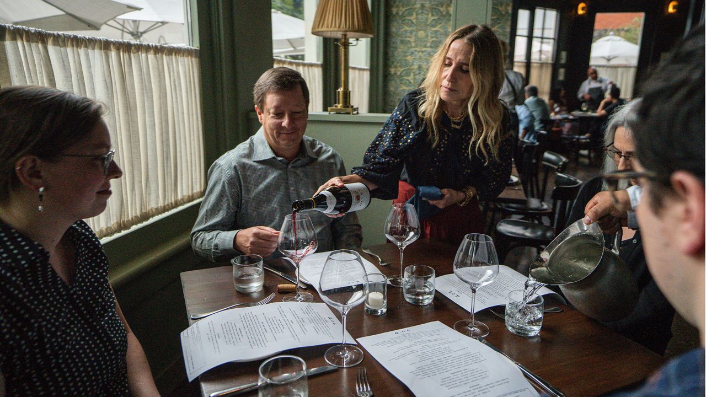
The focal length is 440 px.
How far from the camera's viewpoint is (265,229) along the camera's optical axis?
1480 millimetres

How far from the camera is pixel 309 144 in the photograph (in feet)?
6.62

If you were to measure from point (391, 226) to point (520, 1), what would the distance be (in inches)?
331

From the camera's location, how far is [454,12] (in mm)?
4402

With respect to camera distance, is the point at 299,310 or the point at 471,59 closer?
the point at 299,310

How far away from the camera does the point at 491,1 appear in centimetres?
417

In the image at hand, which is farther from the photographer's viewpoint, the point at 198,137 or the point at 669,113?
the point at 198,137

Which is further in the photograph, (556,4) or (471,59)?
(556,4)

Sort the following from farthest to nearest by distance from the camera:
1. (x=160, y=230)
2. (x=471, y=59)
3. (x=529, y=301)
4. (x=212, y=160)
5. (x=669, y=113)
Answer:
(x=212, y=160) → (x=160, y=230) → (x=471, y=59) → (x=529, y=301) → (x=669, y=113)

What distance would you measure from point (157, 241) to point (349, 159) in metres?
1.26

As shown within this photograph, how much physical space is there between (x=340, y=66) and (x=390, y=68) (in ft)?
4.39

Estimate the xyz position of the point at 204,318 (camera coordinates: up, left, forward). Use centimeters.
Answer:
(-31, 38, 111)

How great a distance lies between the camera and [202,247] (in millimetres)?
1681

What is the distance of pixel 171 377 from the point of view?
2.18 meters

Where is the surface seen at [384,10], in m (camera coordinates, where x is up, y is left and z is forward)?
(2.32, -0.39, 5.40)

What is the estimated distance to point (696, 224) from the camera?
43 cm

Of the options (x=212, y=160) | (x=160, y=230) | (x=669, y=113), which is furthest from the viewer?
(x=212, y=160)

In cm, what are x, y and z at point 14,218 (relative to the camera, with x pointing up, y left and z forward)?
(-4, 75, 97)

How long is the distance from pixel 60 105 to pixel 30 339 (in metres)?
0.51

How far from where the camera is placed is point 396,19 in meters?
5.43

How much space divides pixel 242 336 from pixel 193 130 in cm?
157

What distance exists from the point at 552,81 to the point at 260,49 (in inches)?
348

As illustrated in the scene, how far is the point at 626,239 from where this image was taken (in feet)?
5.03
